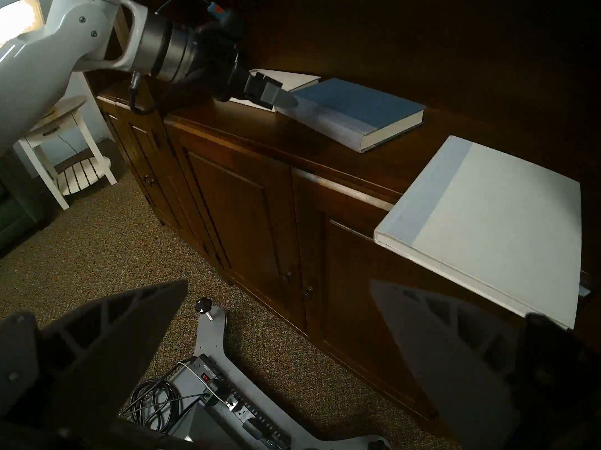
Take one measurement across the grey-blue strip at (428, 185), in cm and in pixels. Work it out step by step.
Actual size ≈ 3.6 cm
Opposite edges: (416, 178), (442, 195)
Apparent size = √((442 − 416)² + (195 − 178)²) = 31 px
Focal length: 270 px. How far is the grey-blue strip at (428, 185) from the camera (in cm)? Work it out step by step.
Depth = focal length × actual size ÷ apparent size = 270 × 3.6 ÷ 31 = 31.4 cm
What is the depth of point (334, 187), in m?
0.383
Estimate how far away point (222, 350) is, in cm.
87.3
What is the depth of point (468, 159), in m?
0.337
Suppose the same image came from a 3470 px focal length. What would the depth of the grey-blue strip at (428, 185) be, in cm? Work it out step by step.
Depth = focal length × actual size ÷ apparent size = 3470 × 3.6 ÷ 31 = 403.0 cm
